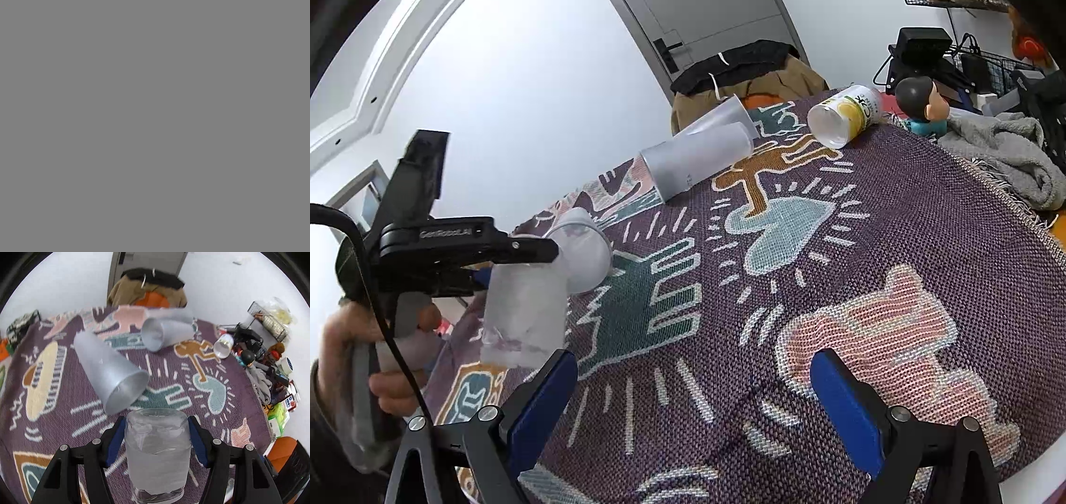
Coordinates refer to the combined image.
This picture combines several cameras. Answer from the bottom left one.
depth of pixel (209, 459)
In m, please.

Its depth is about 0.059 m.

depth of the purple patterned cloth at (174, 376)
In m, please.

Its depth is about 0.270 m.

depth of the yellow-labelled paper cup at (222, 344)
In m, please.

Its depth is about 0.331 m.

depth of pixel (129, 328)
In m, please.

Its depth is about 0.325 m.

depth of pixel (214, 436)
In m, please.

Its depth is about 0.211 m.

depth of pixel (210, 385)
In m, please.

Its depth is about 0.285 m.

